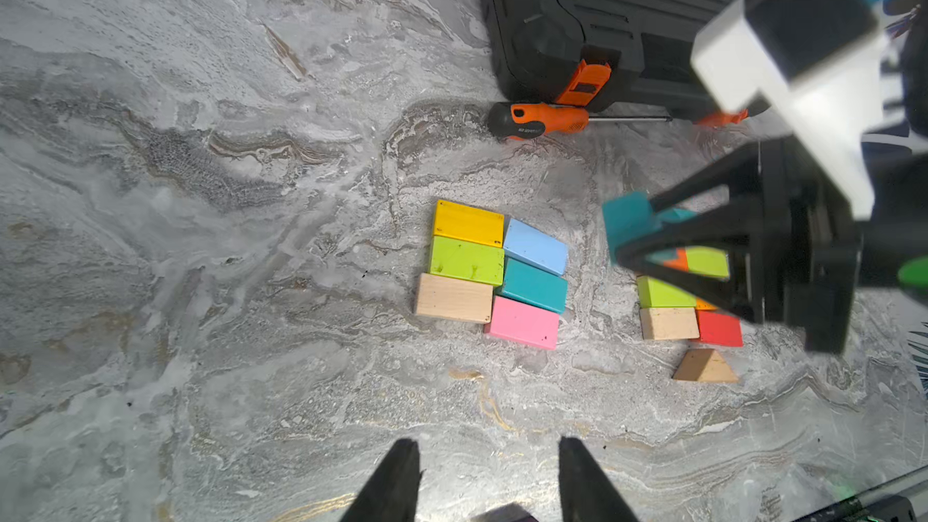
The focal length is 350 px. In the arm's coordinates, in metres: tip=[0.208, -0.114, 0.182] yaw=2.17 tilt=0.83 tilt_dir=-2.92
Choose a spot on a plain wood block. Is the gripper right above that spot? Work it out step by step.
Plain wood block: at (454, 299)
Where the gripper would land: (401, 406)
Offset right in the image: about 0.034 m
Offset up in the image: about 0.073 m
Image right, in the arm's axes = (cos(yaw), sin(yaw)) = (cos(2.17), sin(2.17)) = (-0.564, 0.826)
Image up, in the arm's axes = (-sin(yaw), cos(yaw)) = (-0.826, -0.564)
Move = offset right * image right + offset up * image up = 0.034 * (-0.564, 0.826) + 0.073 * (-0.826, -0.564) = (-0.079, -0.013) m
Target = tip + move = (0.208, -0.114) + (-0.079, -0.013) = (0.129, -0.127) m
Distance to move = sqrt((-0.079)^2 + (-0.013)^2) = 0.080 m
Lined up (within 0.02 m)? 0.080 >= 0.02, so no
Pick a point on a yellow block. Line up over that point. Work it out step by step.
Yellow block: at (468, 223)
Where the gripper would land: (401, 406)
Offset right in the image: about 0.044 m
Offset up in the image: about 0.132 m
Image right, in the arm's axes = (cos(yaw), sin(yaw)) = (cos(2.17), sin(2.17)) = (-0.564, 0.826)
Image up, in the arm's axes = (-sin(yaw), cos(yaw)) = (-0.826, -0.564)
Move = offset right * image right + offset up * image up = 0.044 * (-0.564, 0.826) + 0.132 * (-0.826, -0.564) = (-0.134, -0.038) m
Target = tip + move = (0.208, -0.114) + (-0.134, -0.038) = (0.074, -0.152) m
Distance to move = sqrt((-0.134)^2 + (-0.038)^2) = 0.139 m
Lined up to begin with (within 0.02 m)? 0.139 >= 0.02, so no
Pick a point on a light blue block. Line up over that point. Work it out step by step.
Light blue block: at (530, 247)
Where the gripper would land: (401, 406)
Offset right in the image: about 0.101 m
Offset up in the image: about 0.119 m
Image right, in the arm's axes = (cos(yaw), sin(yaw)) = (cos(2.17), sin(2.17)) = (-0.564, 0.826)
Image up, in the arm's axes = (-sin(yaw), cos(yaw)) = (-0.826, -0.564)
Move = offset right * image right + offset up * image up = 0.101 * (-0.564, 0.826) + 0.119 * (-0.826, -0.564) = (-0.155, 0.016) m
Target = tip + move = (0.208, -0.114) + (-0.155, 0.016) = (0.053, -0.098) m
Distance to move = sqrt((-0.155)^2 + 0.016^2) = 0.156 m
Lined up to begin with (within 0.02 m)? 0.156 >= 0.02, so no
